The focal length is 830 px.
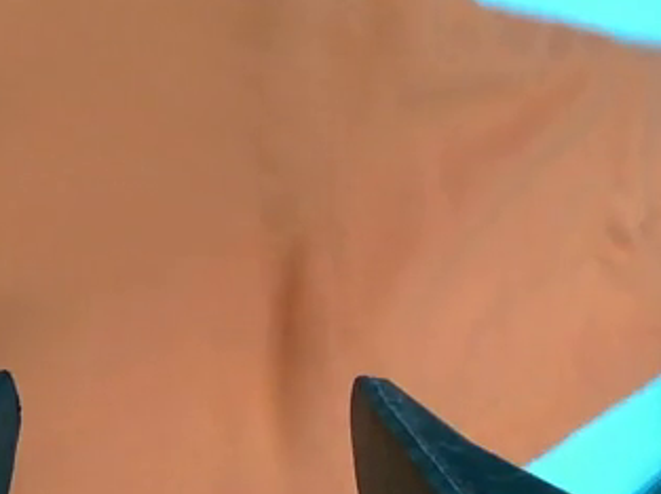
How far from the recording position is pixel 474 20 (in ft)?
1.231

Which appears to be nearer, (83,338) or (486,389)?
(83,338)

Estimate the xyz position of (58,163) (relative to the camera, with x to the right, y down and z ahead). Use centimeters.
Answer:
(-7.8, -2.4, 23.3)

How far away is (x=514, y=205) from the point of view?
42.7 cm

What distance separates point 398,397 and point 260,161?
18.2 cm

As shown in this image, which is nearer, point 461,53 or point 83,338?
point 83,338

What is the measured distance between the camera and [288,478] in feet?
1.124

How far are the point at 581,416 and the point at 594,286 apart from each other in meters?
0.082

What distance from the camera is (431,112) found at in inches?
14.49

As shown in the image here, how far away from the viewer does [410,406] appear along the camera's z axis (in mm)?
124

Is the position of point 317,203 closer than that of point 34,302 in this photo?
No

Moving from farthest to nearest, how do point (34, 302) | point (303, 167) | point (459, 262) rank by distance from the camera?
point (459, 262) > point (303, 167) > point (34, 302)

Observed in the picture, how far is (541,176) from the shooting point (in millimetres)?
440

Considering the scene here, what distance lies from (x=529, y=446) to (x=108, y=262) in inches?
12.12

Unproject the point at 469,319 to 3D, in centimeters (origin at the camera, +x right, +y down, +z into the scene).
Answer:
(6.7, 3.6, 41.8)

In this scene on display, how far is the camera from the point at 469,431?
17.20 inches

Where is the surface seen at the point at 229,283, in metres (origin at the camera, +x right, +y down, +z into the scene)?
(-0.037, 0.013, 0.300)

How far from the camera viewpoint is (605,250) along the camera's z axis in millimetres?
504

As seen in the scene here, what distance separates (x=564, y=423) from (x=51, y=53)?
38.7cm

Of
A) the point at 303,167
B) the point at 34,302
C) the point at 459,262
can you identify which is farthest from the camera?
the point at 459,262

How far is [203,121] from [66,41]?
59 mm

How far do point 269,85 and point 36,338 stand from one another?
120mm

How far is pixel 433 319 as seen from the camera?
1.300 ft
